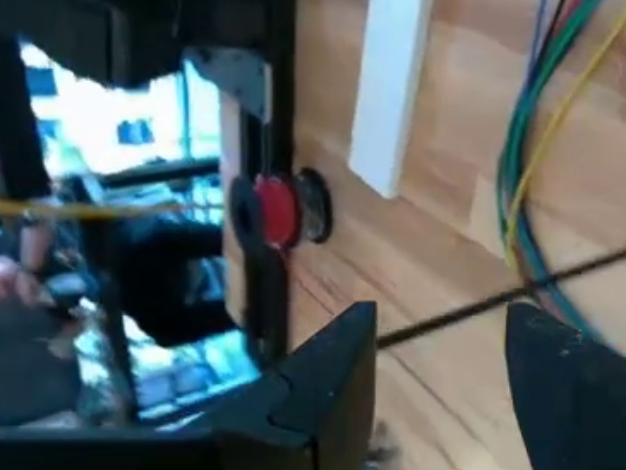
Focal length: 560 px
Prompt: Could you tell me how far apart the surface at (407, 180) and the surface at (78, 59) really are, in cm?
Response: 24.3

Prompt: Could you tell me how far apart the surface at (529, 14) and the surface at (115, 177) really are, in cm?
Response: 238.8

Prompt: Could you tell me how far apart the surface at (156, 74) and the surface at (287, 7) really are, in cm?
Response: 11.0

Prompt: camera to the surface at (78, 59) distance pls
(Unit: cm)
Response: 40.7

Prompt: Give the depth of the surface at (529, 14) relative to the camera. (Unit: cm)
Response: 24.5

